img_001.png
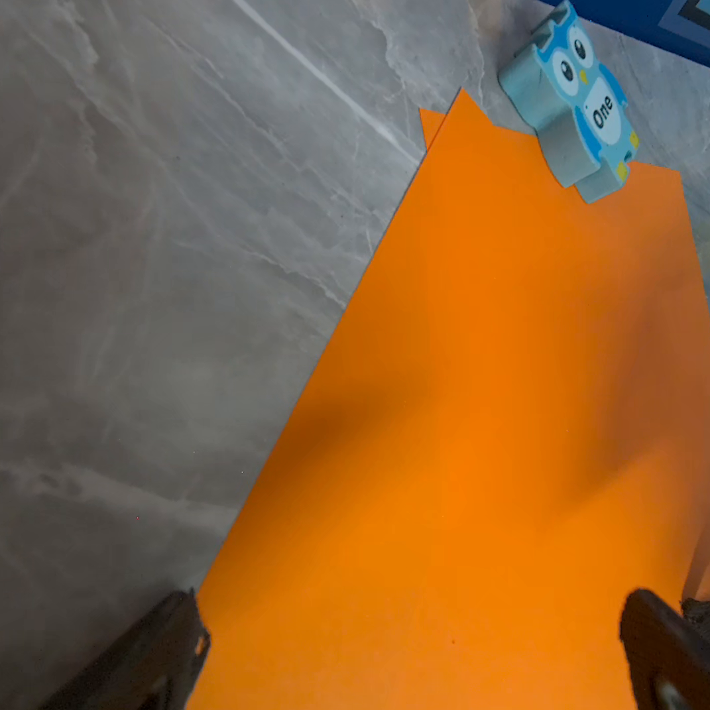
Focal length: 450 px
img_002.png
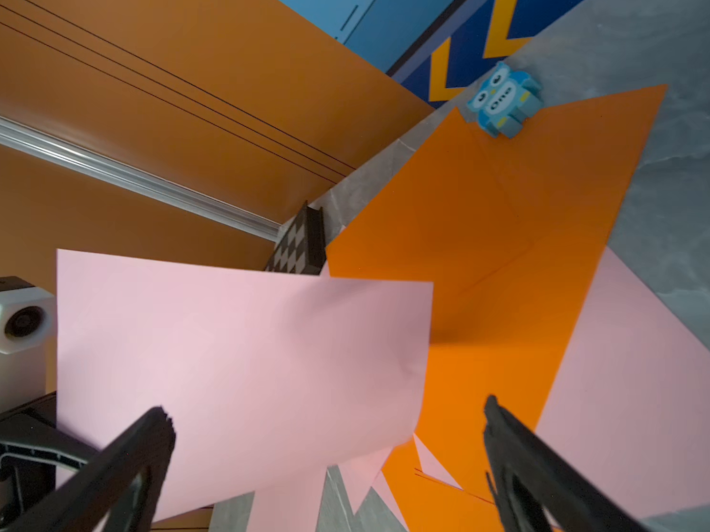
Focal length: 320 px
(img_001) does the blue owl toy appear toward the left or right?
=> Right.
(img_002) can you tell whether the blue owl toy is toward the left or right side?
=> Right.
